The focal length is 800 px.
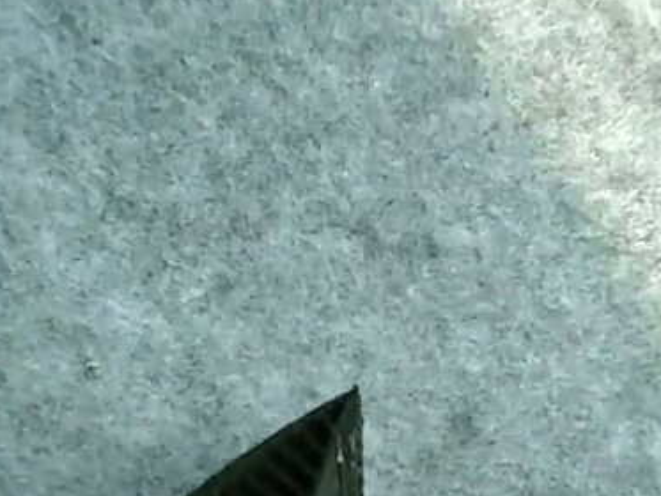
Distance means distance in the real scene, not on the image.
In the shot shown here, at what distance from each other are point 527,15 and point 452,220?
0.036 m

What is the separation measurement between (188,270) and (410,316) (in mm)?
40

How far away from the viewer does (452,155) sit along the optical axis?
0.137 m

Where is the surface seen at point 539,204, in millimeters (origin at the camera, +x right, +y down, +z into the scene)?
(37, -8, 139)

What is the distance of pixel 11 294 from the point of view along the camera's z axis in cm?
14.5

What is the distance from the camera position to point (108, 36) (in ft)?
0.441

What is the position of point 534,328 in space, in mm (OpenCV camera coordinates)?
(37, 15, 144)

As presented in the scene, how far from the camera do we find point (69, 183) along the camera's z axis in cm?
14.0

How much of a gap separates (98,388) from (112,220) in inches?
1.24

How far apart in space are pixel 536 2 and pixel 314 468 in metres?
0.082

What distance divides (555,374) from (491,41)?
0.061 metres

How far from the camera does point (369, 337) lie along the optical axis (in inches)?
5.72

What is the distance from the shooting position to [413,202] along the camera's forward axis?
13.9cm

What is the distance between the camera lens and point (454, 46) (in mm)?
133

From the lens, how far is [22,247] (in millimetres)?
143

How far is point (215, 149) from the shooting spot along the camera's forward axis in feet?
0.454

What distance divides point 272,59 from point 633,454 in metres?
0.099

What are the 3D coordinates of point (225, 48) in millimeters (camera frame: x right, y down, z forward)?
(-17, -32, 135)
